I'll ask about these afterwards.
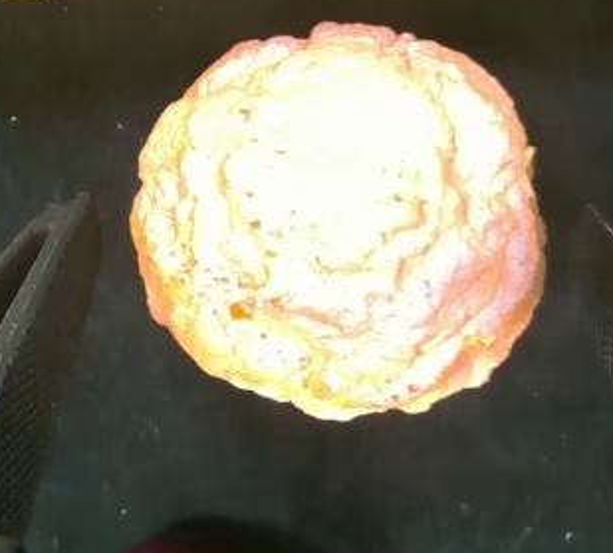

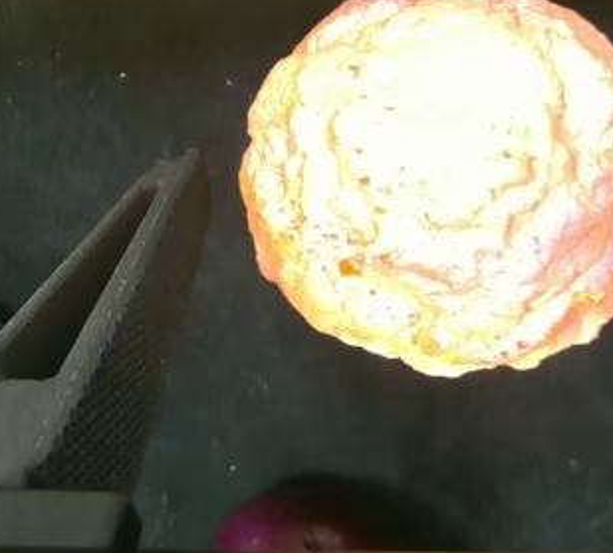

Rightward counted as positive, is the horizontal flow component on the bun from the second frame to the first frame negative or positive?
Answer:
Negative.
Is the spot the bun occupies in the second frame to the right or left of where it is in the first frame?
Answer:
Right.
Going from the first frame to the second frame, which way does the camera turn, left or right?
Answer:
Left.
